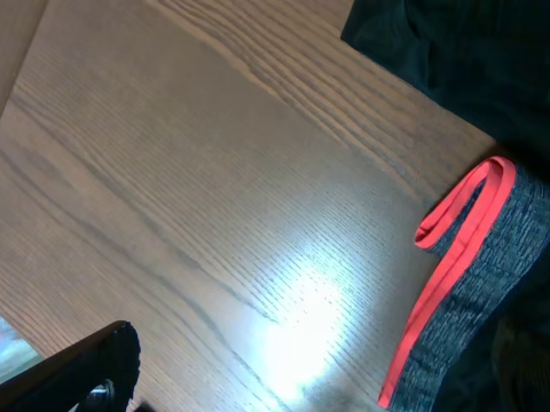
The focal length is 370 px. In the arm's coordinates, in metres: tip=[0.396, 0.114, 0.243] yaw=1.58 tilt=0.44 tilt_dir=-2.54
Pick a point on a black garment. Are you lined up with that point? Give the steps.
Black garment: at (548, 69)
Going straight down, the gripper lands at: (376, 217)
Gap right in the image ~ 0.105 m
Gap up in the image ~ 0.105 m
Image right, in the arm's axes = (cos(yaw), sin(yaw)) = (cos(1.58), sin(1.58)) = (-0.009, 1.000)
Image up, in the arm's axes = (-sin(yaw), cos(yaw)) = (-1.000, -0.009)
Move = gap right * image right + gap up * image up = 0.105 * (-0.009, 1.000) + 0.105 * (-1.000, -0.009) = (-0.106, 0.104) m
New position = tip + move = (0.396, 0.114) + (-0.106, 0.104) = (0.290, 0.218) m
Distance to move = sqrt((-0.106)**2 + 0.104**2) = 0.148 m
Lined up (within 0.02 m)? 0.148 >= 0.02, so no
